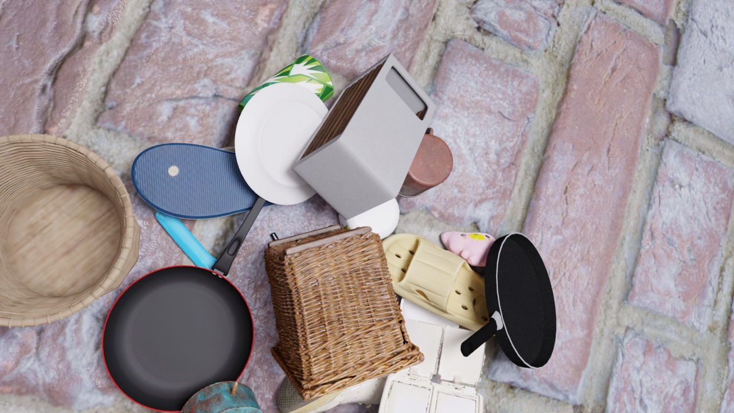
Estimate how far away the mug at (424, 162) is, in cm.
89.9
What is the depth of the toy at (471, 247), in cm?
91.4
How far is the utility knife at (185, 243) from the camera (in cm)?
82.6
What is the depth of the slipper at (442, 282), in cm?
86.0
